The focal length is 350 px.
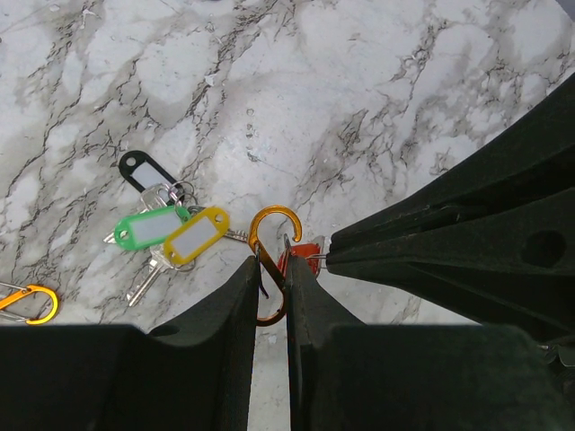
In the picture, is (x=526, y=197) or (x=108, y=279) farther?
(x=108, y=279)

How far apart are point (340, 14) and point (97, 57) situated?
7.90 inches

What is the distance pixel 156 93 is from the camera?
0.808 ft

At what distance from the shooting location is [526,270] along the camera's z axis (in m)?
0.078

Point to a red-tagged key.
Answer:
(304, 255)

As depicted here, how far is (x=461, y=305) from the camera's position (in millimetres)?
127

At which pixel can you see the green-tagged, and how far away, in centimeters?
(148,229), 22.8 centimeters

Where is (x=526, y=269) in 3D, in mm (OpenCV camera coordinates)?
(53, 11, 78)

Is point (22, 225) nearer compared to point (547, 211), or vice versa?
point (547, 211)

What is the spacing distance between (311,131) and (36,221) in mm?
197

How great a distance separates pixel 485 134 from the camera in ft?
1.110

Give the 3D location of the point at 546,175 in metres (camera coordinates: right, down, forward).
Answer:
(0.060, -0.010, 0.082)

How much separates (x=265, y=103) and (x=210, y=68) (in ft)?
0.156

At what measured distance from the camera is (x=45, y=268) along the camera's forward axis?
0.211 meters

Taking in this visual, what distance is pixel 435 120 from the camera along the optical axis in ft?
1.053

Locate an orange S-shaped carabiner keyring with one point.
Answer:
(272, 224)

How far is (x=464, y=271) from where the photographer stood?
112 millimetres

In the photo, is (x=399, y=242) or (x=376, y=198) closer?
(x=399, y=242)

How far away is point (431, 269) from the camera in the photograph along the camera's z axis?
11.6 centimetres

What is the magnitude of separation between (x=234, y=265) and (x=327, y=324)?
0.175 meters
